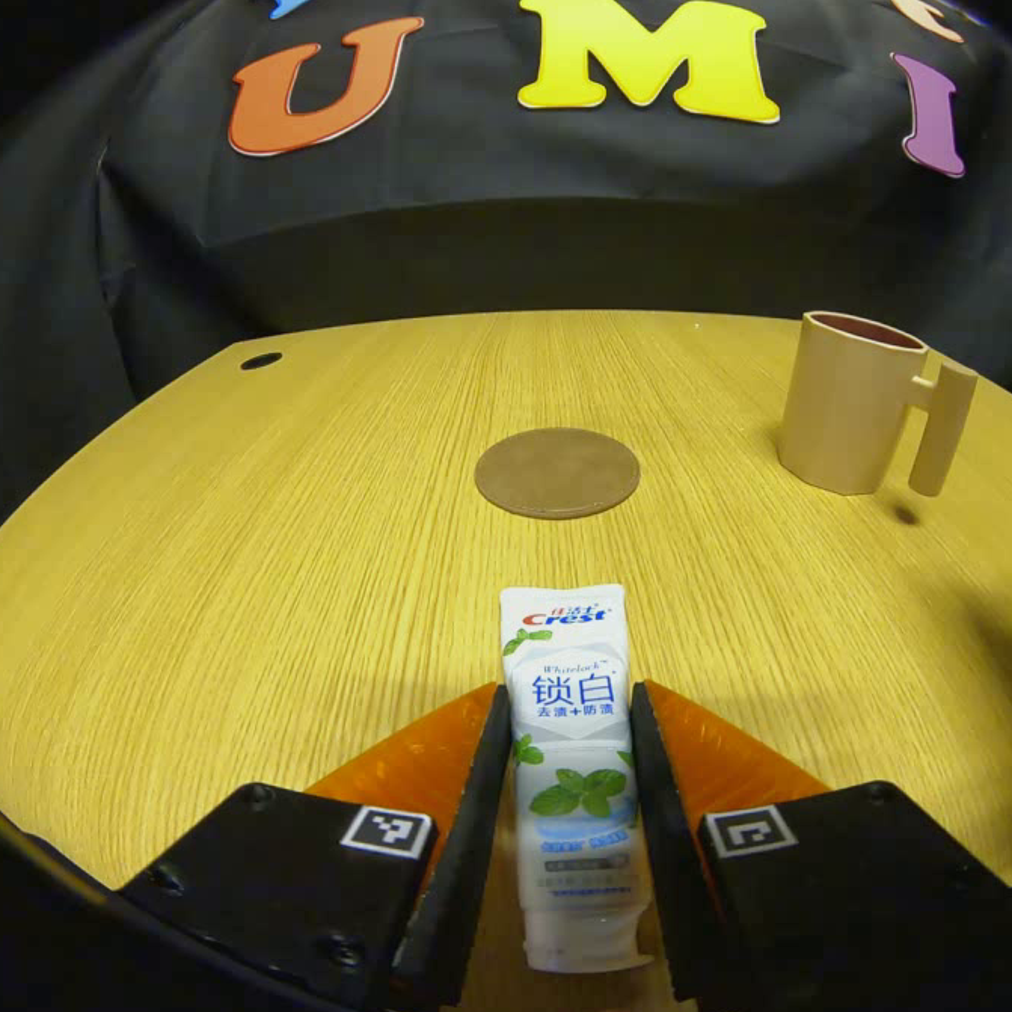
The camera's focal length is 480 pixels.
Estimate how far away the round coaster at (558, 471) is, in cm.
25.8
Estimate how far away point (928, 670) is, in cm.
14.8
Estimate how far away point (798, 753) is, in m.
0.13
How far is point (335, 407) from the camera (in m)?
0.33
